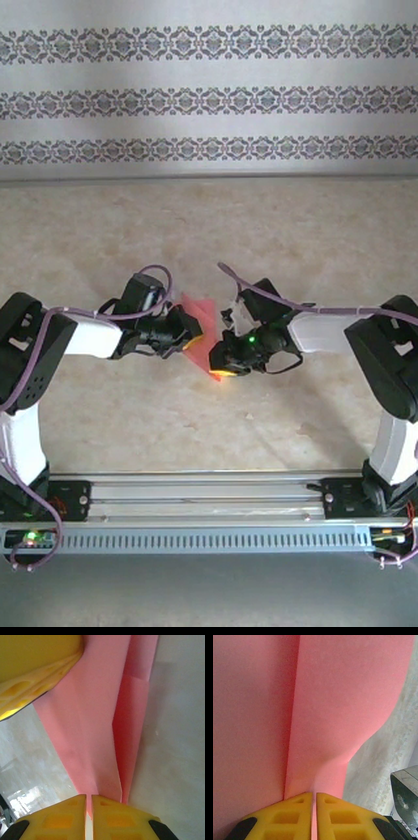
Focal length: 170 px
shift to point the jaws at the folded layers at (97, 724) (inches) = right: 0.1 and up: 1.8
